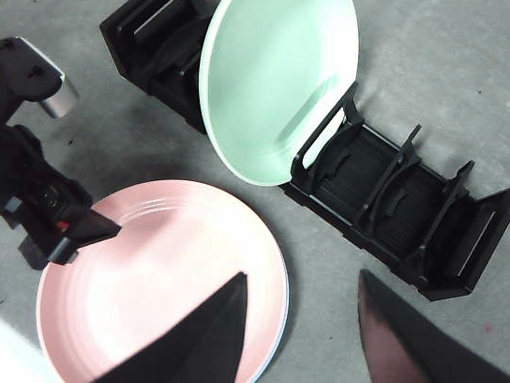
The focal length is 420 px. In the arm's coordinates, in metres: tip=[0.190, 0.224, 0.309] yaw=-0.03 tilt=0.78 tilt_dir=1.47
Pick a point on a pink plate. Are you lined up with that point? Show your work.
Pink plate: pixel (155, 283)
Where the gripper would land if it went straight down: (278, 339)
Offset right in the picture: about -0.112 m
Offset up in the picture: about 0.047 m
Picture right, in the arm's axes = (cos(yaw), sin(yaw)) = (cos(-0.03), sin(-0.03)) = (1.000, -0.030)
Picture up, in the arm's axes = (-sin(yaw), cos(yaw)) = (0.030, 1.000)
Move = offset right * picture right + offset up * picture up = -0.112 * (1.000, -0.030) + 0.047 * (0.030, 1.000) = (-0.111, 0.050) m
New position = tip + move = (0.190, 0.224) + (-0.111, 0.050) = (0.079, 0.274) m
Length of the move = sqrt((-0.111)^2 + 0.050^2) = 0.122 m
Lined up (within 0.02 m)? 0.122 >= 0.02, so no
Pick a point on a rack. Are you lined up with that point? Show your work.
Rack: pixel (398, 194)
Where the gripper would land if it went straight down: (278, 339)
Offset right in the picture: about 0.122 m
Offset up in the picture: about 0.144 m
Picture right, in the arm's axes = (cos(yaw), sin(yaw)) = (cos(-0.03), sin(-0.03)) = (1.000, -0.030)
Picture up, in the arm's axes = (-sin(yaw), cos(yaw)) = (0.030, 1.000)
Move = offset right * picture right + offset up * picture up = 0.122 * (1.000, -0.030) + 0.144 * (0.030, 1.000) = (0.126, 0.140) m
New position = tip + move = (0.190, 0.224) + (0.126, 0.140) = (0.316, 0.364) m
Length of the move = sqrt(0.126^2 + 0.140^2) = 0.188 m
Lined up (within 0.02 m)? 0.188 >= 0.02, so no
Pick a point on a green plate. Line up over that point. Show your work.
Green plate: pixel (276, 68)
Where the gripper would land if it went straight down: (278, 339)
Offset right in the picture: about -0.011 m
Offset up in the picture: about 0.231 m
Picture right, in the arm's axes = (cos(yaw), sin(yaw)) = (cos(-0.03), sin(-0.03)) = (1.000, -0.030)
Picture up, in the arm's axes = (-sin(yaw), cos(yaw)) = (0.030, 1.000)
Move = offset right * picture right + offset up * picture up = -0.011 * (1.000, -0.030) + 0.231 * (0.030, 1.000) = (-0.004, 0.231) m
New position = tip + move = (0.190, 0.224) + (-0.004, 0.231) = (0.186, 0.455) m
Length of the move = sqrt((-0.004)^2 + 0.231^2) = 0.231 m
Lined up before the move (within 0.02 m)? 0.231 >= 0.02, so no
